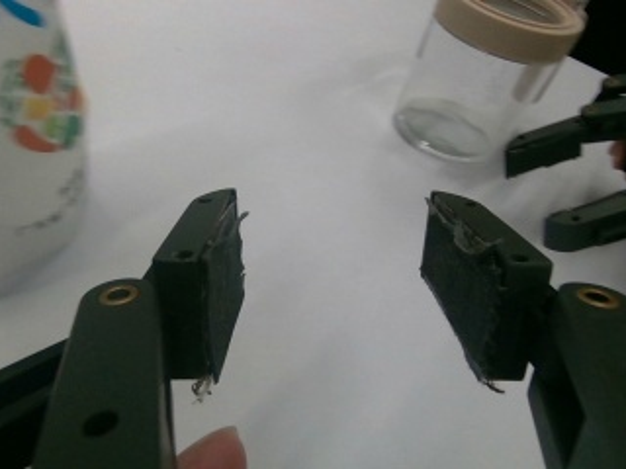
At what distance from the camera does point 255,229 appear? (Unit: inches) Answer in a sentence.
Point 255,229 is at a depth of 8.6 in.
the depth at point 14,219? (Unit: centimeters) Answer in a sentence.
Point 14,219 appears at a camera distance of 14.9 cm.
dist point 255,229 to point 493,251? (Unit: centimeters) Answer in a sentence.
The straight-line distance between point 255,229 and point 493,251 is 15.0 cm.
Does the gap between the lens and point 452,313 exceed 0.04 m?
yes
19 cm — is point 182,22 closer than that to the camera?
no
